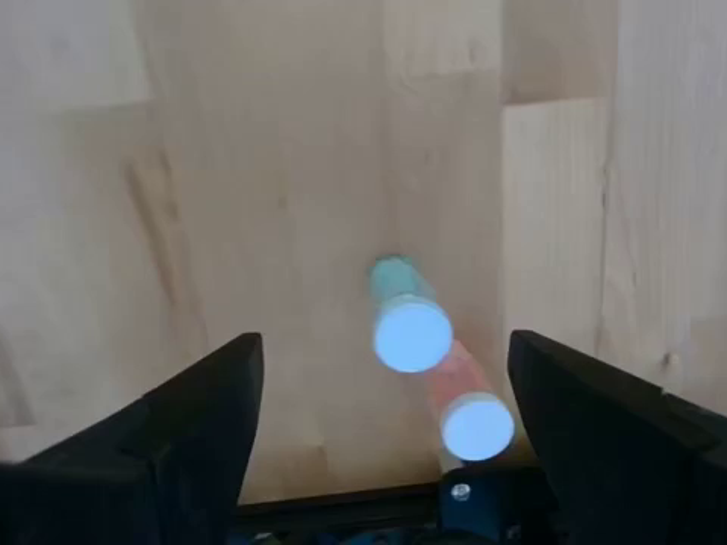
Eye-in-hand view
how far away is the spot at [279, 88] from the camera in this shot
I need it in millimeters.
194
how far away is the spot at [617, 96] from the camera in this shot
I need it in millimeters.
200
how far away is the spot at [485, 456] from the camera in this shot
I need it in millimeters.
184
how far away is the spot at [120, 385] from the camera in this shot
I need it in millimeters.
234
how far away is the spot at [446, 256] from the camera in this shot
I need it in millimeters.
219
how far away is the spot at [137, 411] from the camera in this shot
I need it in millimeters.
68
